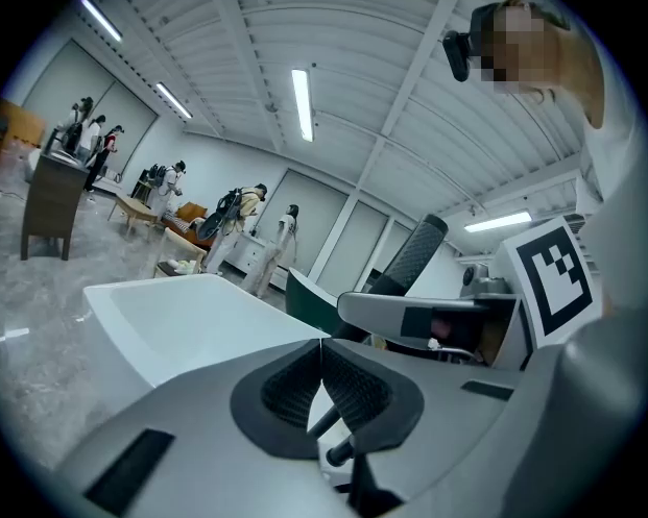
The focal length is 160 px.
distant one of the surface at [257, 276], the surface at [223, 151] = The surface at [223, 151]
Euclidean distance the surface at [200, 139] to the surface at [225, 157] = 1.4 m
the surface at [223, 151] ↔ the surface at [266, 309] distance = 4.6 m
